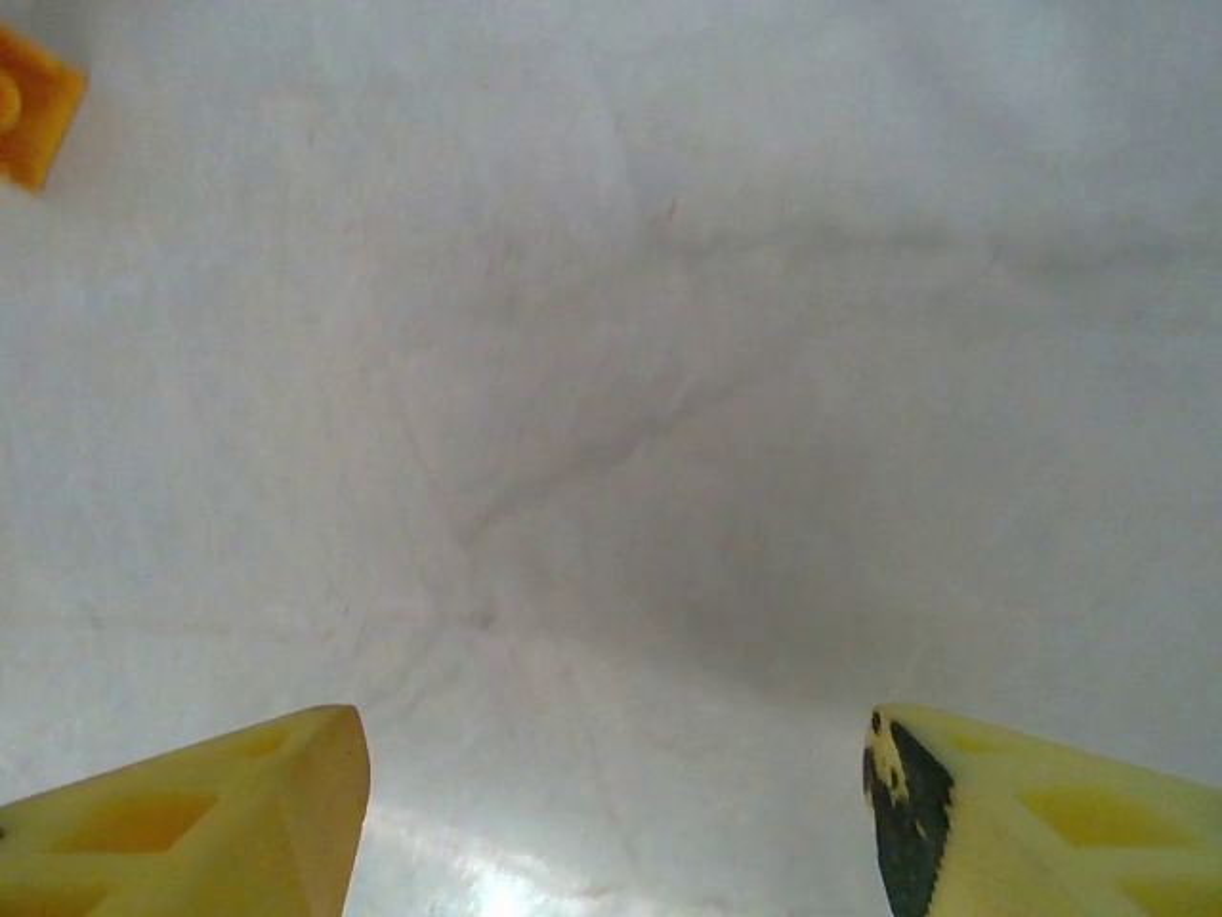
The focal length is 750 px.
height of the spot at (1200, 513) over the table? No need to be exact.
roughly 0 mm
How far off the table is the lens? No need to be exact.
roughly 141 mm
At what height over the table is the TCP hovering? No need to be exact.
roughly 48 mm
